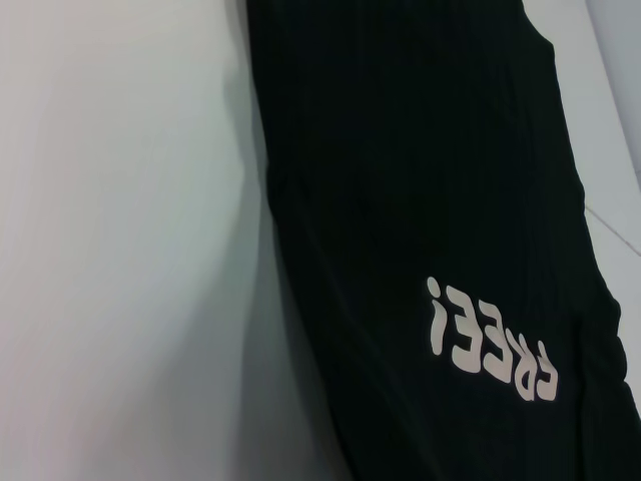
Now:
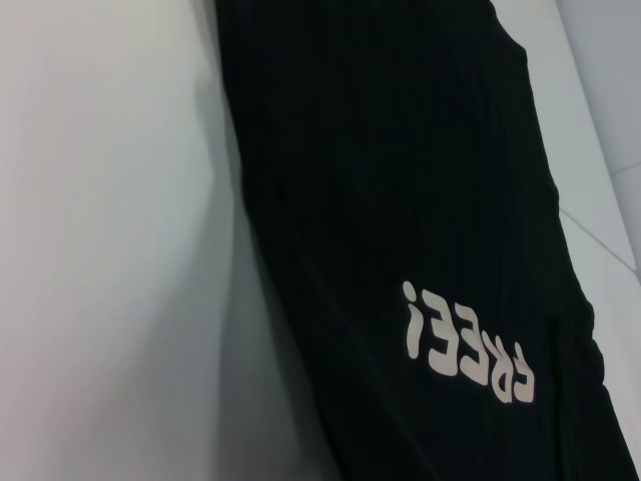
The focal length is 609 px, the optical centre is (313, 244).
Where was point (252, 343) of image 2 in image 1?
[279, 336]
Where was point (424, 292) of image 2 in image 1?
[448, 288]
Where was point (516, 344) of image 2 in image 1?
[539, 342]
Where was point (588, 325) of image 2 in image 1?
[613, 323]
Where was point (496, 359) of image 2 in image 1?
[520, 356]
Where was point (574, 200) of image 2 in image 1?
[600, 198]
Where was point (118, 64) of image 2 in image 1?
[151, 61]
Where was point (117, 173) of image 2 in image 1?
[150, 168]
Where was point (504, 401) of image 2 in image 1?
[526, 399]
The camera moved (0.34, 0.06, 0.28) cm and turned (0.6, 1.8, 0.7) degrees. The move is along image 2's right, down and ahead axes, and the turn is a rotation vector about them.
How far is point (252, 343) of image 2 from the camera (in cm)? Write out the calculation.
Match in image 1: (279, 336)
Lens distortion: small
With the camera's turn undone = (279, 336) rotated by (-0.6, -1.8, -0.7) degrees = (261, 343)
Shift in x = 261 - 252 = 9 px, too small to triangulate
Estimated depth ≈ 25.8 cm
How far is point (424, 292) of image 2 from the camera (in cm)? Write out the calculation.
Match in image 1: (448, 288)
Lens distortion: small
With the camera's turn undone = (448, 288) rotated by (-0.6, -1.8, -0.7) degrees = (429, 293)
Shift in x = 429 - 424 = 5 px, too small to triangulate
Estimated depth ≈ 38.4 cm
